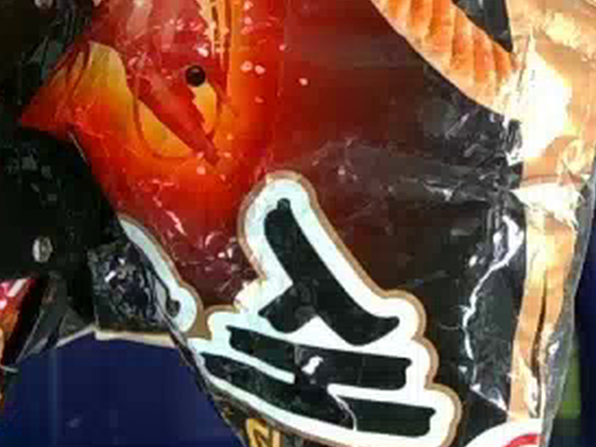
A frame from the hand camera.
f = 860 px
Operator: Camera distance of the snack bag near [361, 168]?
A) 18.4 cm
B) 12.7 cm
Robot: B) 12.7 cm
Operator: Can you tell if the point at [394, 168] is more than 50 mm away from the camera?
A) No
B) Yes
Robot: B) Yes
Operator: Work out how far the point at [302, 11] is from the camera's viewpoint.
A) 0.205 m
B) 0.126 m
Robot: B) 0.126 m
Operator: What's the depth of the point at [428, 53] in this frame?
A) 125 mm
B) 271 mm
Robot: A) 125 mm
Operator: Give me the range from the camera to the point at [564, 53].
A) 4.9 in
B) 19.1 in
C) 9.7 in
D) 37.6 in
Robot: A) 4.9 in
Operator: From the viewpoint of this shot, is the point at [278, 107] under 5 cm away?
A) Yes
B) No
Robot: B) No
